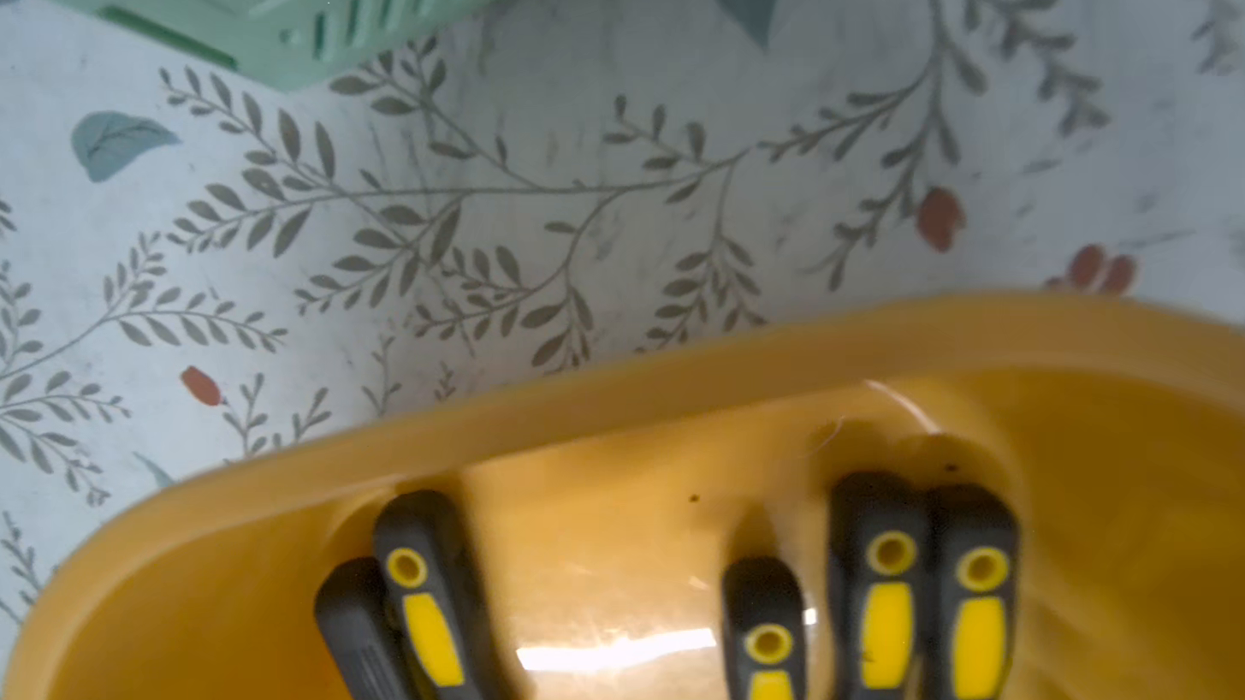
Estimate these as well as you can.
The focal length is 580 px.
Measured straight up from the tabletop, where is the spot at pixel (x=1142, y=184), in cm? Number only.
0.0
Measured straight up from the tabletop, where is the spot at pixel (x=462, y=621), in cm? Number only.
1.5
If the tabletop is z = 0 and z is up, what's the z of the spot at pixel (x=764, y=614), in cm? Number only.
1.9
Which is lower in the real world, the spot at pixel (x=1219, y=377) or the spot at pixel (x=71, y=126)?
spot at pixel (x=71, y=126)
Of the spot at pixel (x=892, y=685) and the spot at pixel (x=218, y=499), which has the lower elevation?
spot at pixel (x=892, y=685)
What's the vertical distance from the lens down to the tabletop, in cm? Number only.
11.8
